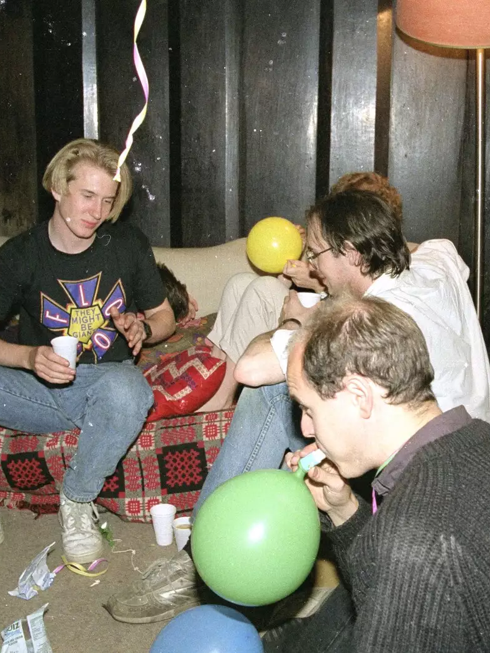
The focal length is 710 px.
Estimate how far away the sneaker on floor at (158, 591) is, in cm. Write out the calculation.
Opposite edges: (110, 615), (196, 574)
True size: about 30.2 cm
Size in the image = sqrt((196 - 110)^2 + (615 - 574)^2) = 95 px
Distance = focal length * true size / size in the image = 710 * 30.2 / 95 = 225.7 cm
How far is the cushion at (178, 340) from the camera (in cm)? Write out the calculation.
Opposite edges: (138, 356), (215, 319)
True size: about 40.2 cm
Size in the image = sqrt((215 - 138)^2 + (356 - 319)^2) = 85 px
Distance = focal length * true size / size in the image = 710 * 40.2 / 85 = 335.8 cm
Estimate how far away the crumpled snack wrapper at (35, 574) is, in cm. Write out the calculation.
Opposite edges: (56, 541), (12, 595)
True size: about 23.4 cm
Size in the image = sqrt((56 - 12)^2 + (595 - 541)^2) = 70 px
Distance = focal length * true size / size in the image = 710 * 23.4 / 70 = 237.3 cm
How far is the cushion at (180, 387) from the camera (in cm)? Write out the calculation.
Opposite edges: (144, 373), (225, 373)
True size: about 31.9 cm
Size in the image = 225 - 144 = 81 px
Distance = focal length * true size / size in the image = 710 * 31.9 / 81 = 279.6 cm
